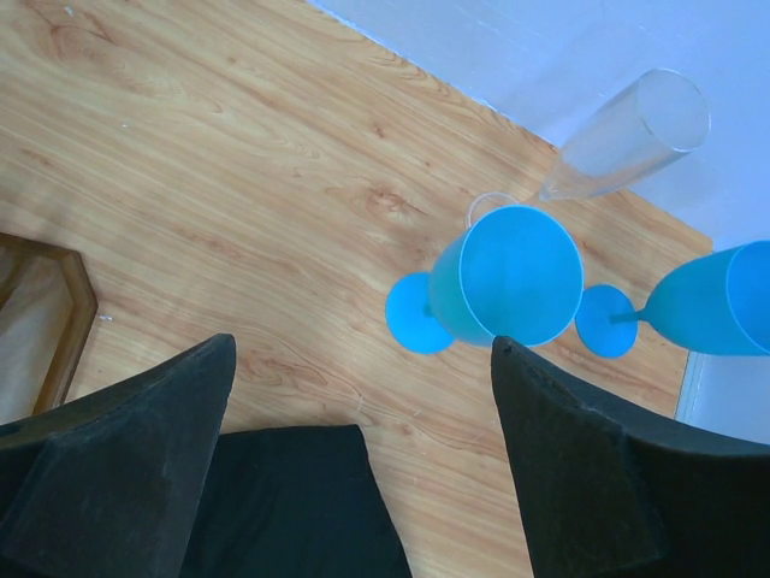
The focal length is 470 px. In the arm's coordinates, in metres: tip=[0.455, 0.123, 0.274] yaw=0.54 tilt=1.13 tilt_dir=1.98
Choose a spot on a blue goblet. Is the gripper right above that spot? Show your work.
Blue goblet: pixel (505, 276)
Spot straight below the gripper: (291, 381)
Gap right in the image ≈ 0.145 m
Gap up in the image ≈ 0.074 m
Image right, in the arm's axes = (cos(yaw), sin(yaw)) = (cos(0.54), sin(0.54)) = (0.858, 0.514)
Image up, in the arm's axes = (-sin(yaw), cos(yaw)) = (-0.514, 0.858)
Move = gap right × image right + gap up × image up = 0.145 × (0.858, 0.514) + 0.074 × (-0.514, 0.858) = (0.086, 0.138) m
New position = tip + move = (0.455, 0.123) + (0.086, 0.138) = (0.541, 0.261) m
Distance to move = √(0.086² + 0.138²) = 0.163 m
Lined up (within 0.02 m)? 0.163 ≥ 0.02, so no
